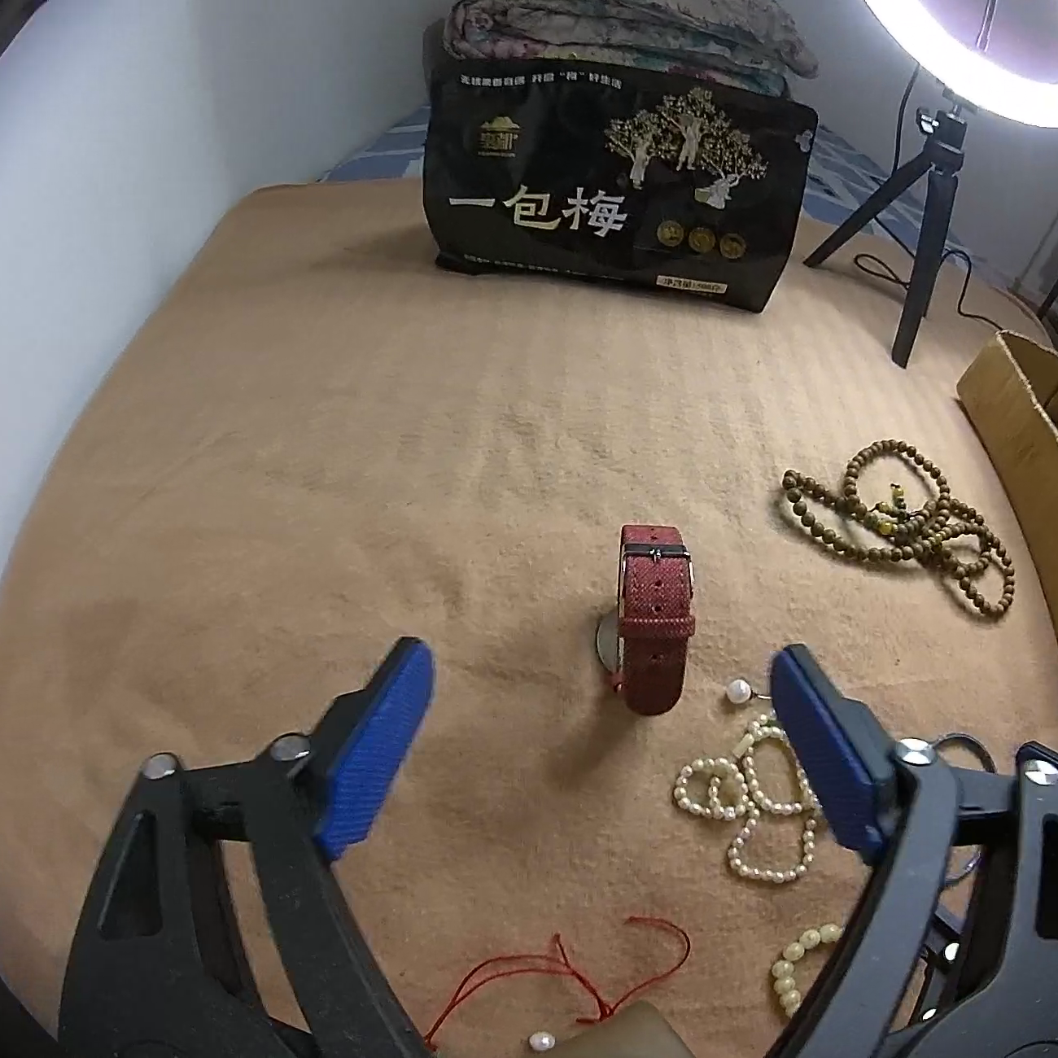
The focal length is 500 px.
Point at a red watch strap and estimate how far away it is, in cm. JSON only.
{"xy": [655, 626], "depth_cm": 13.3}
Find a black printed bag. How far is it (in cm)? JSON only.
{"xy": [587, 170], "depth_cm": 25.2}
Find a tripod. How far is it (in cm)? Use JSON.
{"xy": [940, 159], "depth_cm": 22.6}
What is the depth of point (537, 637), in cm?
17.9
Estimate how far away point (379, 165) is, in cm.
47.8
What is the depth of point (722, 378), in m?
0.267
